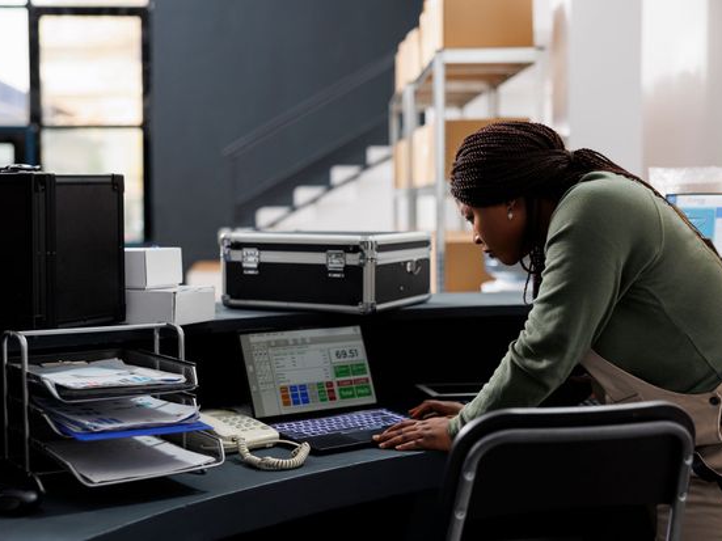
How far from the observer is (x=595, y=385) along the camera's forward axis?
6.01 feet

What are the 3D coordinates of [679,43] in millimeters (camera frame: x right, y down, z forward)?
(992, -706, 3193)

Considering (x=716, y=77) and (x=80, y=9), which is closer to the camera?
(x=716, y=77)

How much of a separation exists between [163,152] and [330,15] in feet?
5.90

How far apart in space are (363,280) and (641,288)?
672 millimetres

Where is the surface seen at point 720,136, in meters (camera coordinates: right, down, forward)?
(1.01, -0.38, 2.90)

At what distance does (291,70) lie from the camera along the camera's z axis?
8.45 metres

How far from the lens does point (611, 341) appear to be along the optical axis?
1690mm

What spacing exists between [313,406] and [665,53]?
1879 millimetres

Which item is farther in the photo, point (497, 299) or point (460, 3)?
point (460, 3)

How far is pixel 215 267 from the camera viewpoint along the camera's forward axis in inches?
292

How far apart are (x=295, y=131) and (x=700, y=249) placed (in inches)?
270

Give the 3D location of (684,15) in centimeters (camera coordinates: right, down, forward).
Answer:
(100, -79, 316)

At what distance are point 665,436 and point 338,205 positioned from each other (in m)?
6.57

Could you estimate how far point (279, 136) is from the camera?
8343 millimetres

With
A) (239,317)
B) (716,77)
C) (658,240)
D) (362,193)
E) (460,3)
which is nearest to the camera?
(658,240)

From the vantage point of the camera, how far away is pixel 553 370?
1618 millimetres

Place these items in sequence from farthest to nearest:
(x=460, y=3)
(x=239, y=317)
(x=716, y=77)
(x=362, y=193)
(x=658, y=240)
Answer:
(x=362, y=193) > (x=460, y=3) > (x=716, y=77) > (x=239, y=317) > (x=658, y=240)

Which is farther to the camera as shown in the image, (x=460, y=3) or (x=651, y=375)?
(x=460, y=3)

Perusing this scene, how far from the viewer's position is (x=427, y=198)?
6061 millimetres

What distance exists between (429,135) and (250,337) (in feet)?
7.75

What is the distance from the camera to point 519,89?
18.8 feet

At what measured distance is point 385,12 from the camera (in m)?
8.55
